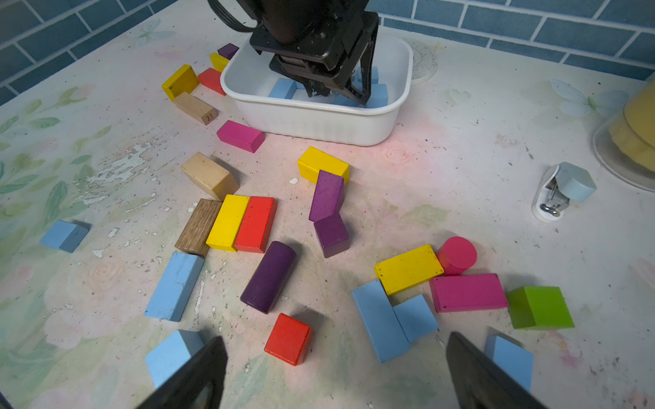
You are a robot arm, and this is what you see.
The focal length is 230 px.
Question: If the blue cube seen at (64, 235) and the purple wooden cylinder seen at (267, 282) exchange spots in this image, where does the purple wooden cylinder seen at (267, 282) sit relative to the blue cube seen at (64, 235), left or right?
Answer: Left.

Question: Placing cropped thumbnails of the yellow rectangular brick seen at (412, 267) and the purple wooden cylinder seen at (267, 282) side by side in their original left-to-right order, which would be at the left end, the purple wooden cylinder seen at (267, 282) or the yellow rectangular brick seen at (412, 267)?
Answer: The purple wooden cylinder.

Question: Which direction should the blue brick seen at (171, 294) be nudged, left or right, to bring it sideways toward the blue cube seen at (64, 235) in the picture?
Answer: Left.

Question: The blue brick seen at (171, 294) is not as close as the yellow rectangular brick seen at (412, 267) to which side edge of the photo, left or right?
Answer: Right.

